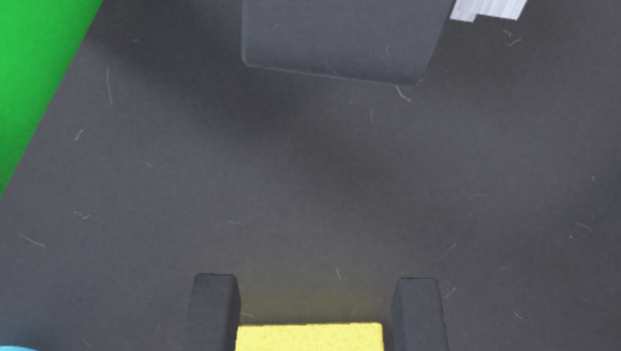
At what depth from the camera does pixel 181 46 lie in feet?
0.449

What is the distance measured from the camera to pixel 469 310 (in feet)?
0.801

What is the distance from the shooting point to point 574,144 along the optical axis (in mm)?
160

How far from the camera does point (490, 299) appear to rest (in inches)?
9.28

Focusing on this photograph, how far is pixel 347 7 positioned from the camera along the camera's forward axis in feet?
0.273

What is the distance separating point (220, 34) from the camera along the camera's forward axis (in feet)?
0.440

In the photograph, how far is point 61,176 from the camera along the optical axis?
17.6 cm

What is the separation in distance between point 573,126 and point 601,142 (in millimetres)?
13

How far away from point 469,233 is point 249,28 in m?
0.140

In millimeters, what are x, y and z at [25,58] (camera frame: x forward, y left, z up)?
(87, 47, 19)

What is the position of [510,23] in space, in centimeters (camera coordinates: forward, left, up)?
(12.9, -5.1, 3.8)

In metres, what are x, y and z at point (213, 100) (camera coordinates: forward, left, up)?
(0.150, 0.028, 0.022)

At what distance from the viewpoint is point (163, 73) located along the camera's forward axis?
0.471ft

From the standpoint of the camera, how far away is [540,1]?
0.410 feet
